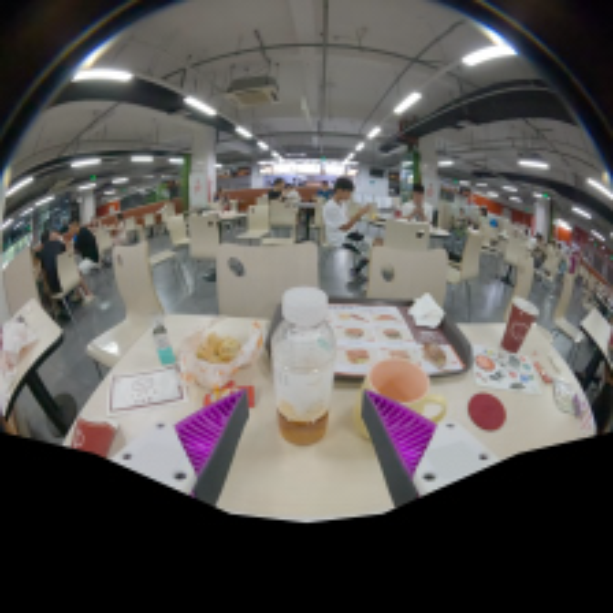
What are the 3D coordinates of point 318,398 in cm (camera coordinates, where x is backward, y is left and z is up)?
(-23.9, -1.3, -9.7)

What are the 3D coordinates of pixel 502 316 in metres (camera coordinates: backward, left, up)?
(-2.206, -2.421, -0.130)

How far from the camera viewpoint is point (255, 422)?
31.4 cm

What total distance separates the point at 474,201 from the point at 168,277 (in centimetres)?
855.3

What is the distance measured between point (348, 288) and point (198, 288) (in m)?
1.895

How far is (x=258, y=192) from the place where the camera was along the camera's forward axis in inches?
242.70

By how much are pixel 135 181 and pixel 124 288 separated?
7.572 m

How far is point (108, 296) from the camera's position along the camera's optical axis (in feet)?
8.116

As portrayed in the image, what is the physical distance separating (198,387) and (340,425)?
0.242 m

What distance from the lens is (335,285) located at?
275.9 centimetres

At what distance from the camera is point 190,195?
6.091m

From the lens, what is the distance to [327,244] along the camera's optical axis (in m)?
2.575

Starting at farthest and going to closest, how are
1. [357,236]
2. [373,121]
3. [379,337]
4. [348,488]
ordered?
[373,121], [357,236], [379,337], [348,488]

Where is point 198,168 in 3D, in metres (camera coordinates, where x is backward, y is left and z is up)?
(-5.766, 3.260, 4.127)

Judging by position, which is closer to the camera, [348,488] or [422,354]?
[348,488]

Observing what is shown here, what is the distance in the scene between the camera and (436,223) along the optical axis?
2.301m

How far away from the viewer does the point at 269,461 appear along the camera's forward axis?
257 millimetres

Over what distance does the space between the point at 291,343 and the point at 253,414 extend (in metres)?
0.182

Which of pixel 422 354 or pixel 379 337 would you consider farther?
pixel 379 337

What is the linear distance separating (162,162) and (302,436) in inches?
343.94

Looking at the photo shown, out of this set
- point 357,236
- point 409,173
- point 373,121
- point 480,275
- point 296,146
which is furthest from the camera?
point 296,146

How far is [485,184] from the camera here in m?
5.456

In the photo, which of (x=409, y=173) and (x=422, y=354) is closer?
(x=422, y=354)
